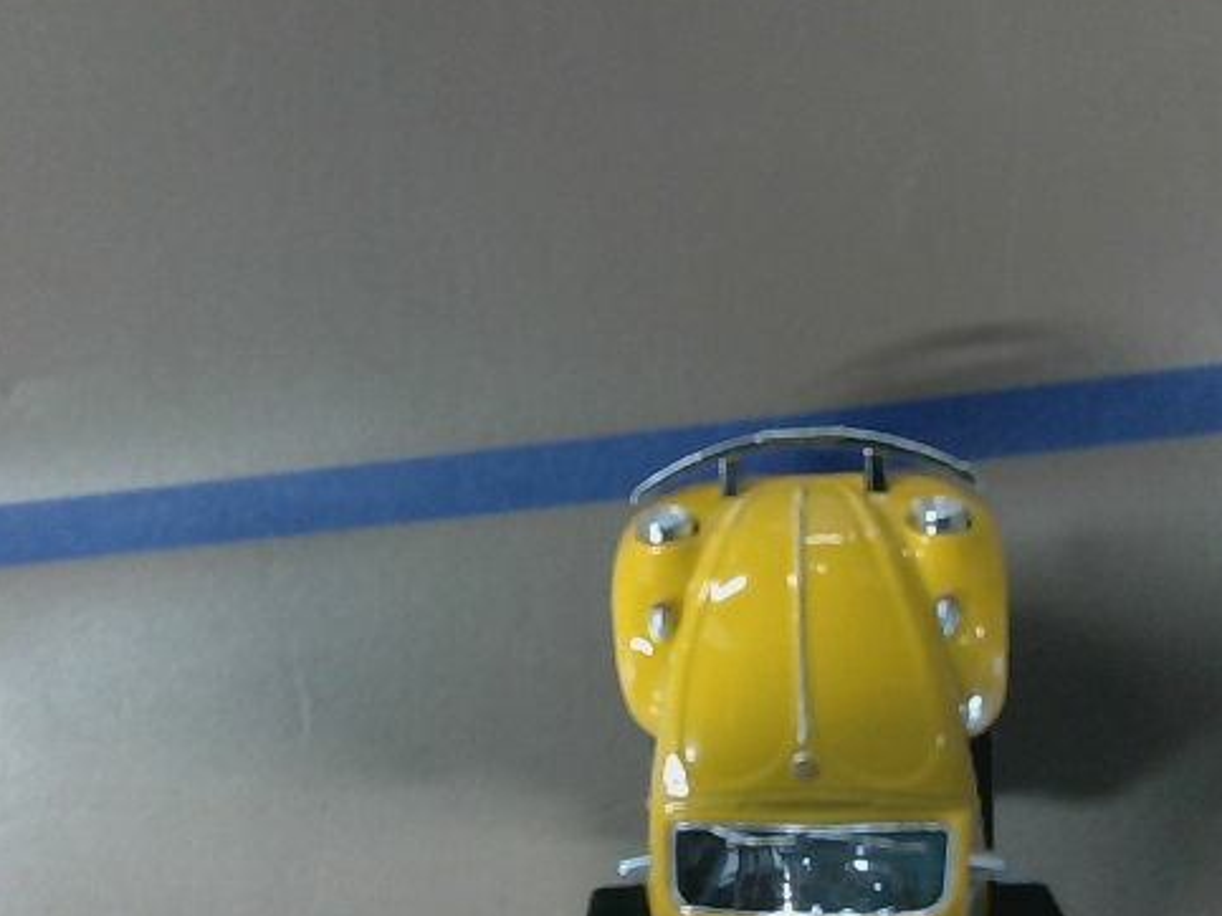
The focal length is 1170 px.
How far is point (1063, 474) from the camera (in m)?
0.178
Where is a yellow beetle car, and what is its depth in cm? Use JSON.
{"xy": [805, 618], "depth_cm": 12.9}
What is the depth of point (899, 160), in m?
0.172
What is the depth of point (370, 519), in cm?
18.8
